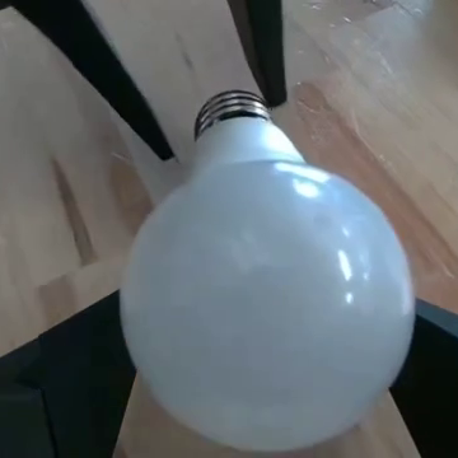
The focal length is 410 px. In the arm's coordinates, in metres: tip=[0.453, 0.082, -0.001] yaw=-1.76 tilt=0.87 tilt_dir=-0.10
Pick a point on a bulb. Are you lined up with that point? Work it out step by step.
Bulb: at (269, 299)
Where the gripper would land if lowered vertically: (258, 299)
Offset right in the image ~ 0.001 m
Offset up in the image ~ -0.015 m
Image right, in the arm's axes = (cos(yaw), sin(yaw)) = (cos(-1.76), sin(-1.76)) = (-0.188, -0.982)
Image up, in the arm's axes = (-sin(yaw), cos(yaw)) = (0.982, -0.188)
Move = offset right * image right + offset up * image up = 0.001 * (-0.188, -0.982) + (-0.015) * (0.982, -0.188) = (-0.015, 0.002) m
New position = tip + move = (0.453, 0.082) + (-0.015, 0.002) = (0.438, 0.084) m
Length of the move = sqrt((-0.015)**2 + 0.002**2) = 0.015 m
Lined up (within 0.02 m)? 0.015 < 0.02, so yes
